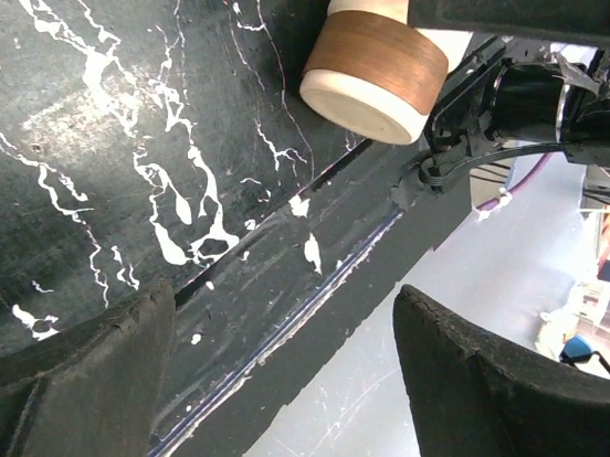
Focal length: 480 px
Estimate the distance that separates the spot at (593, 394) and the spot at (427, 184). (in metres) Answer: 0.320 m
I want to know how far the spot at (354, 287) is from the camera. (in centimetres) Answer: 33.7 cm
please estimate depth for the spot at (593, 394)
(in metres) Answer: 0.063 m
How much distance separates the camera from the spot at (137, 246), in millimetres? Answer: 212 mm
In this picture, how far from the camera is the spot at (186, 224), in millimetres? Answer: 228 mm
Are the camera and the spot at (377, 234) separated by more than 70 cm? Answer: No
